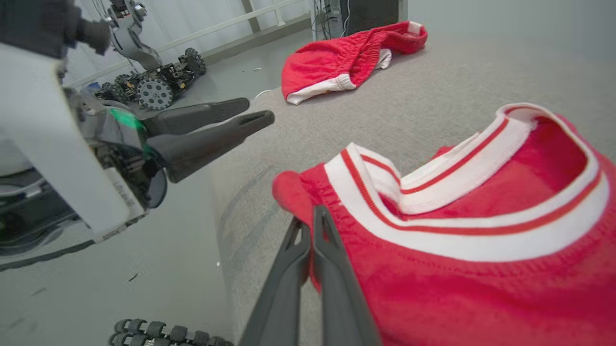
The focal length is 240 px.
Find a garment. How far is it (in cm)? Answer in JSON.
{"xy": [332, 64], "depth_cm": 34.6}
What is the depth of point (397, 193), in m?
0.148
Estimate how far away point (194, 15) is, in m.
1.899
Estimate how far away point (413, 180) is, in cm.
15.9
